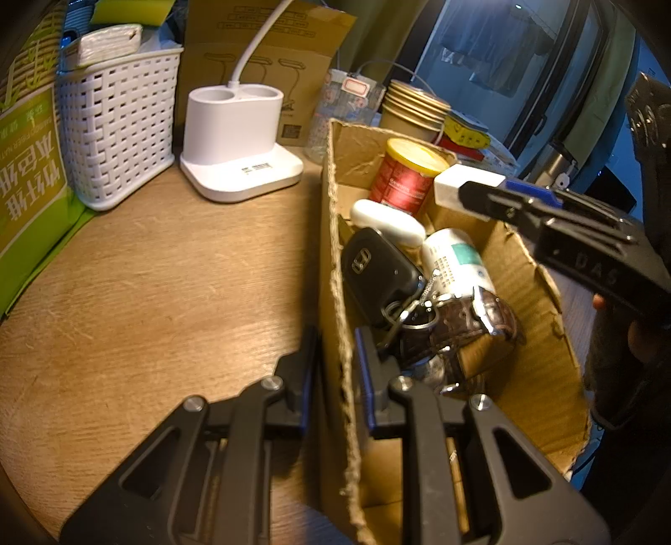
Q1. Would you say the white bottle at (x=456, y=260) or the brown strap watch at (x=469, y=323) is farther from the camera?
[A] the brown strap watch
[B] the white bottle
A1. [B]

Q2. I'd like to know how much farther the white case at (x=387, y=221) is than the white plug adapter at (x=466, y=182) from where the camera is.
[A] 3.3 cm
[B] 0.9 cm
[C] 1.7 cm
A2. [A]

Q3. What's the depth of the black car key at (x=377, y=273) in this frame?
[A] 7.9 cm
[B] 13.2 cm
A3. [B]

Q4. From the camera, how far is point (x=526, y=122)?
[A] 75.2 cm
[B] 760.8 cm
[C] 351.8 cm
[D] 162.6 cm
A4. [A]

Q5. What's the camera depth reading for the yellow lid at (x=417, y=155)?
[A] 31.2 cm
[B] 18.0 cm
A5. [B]

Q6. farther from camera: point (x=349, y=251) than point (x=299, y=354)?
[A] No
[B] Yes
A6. [B]

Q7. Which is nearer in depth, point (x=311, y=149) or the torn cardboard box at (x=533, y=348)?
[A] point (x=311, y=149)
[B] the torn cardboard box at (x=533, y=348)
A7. [B]

